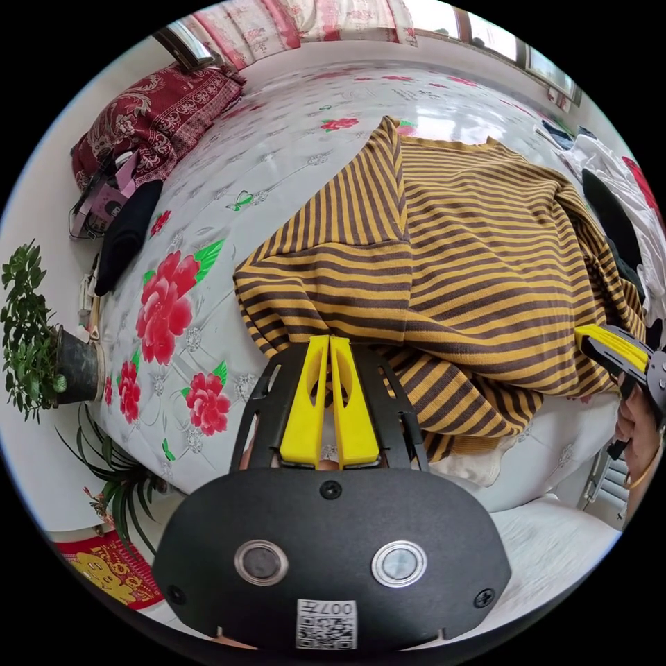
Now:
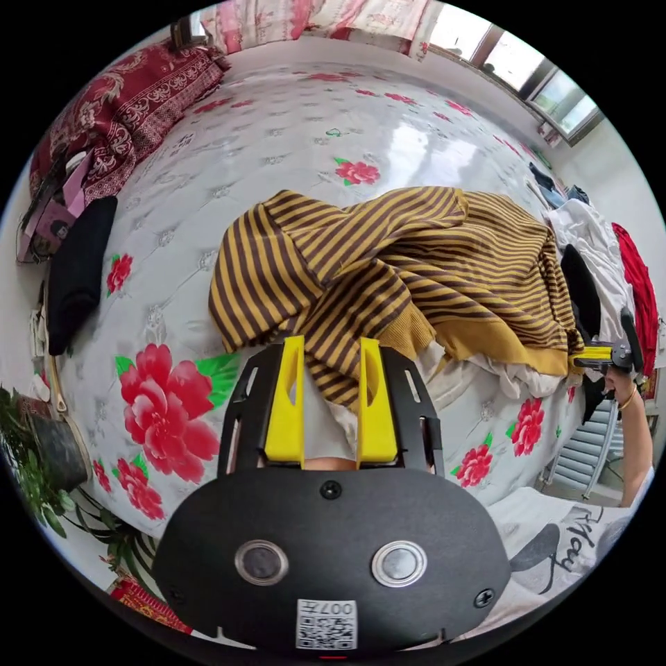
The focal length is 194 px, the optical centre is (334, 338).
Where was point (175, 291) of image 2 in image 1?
[195, 217]
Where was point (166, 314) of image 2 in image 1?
[185, 232]
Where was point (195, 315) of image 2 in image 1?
[203, 226]
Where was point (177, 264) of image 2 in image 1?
[199, 203]
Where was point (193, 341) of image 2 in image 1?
[197, 242]
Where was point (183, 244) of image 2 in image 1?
[206, 191]
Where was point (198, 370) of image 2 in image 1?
[194, 259]
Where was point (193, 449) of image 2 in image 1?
[172, 328]
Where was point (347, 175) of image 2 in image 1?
[330, 127]
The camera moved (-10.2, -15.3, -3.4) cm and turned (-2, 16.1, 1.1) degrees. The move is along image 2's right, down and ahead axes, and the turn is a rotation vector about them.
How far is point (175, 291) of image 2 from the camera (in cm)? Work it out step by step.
Match in image 1: (195, 217)
Lens distortion: too large to triangulate
Depth ≈ 19.9 cm
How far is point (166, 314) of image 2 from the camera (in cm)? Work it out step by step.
Match in image 1: (185, 232)
Lens distortion: too large to triangulate
Depth ≈ 19.4 cm
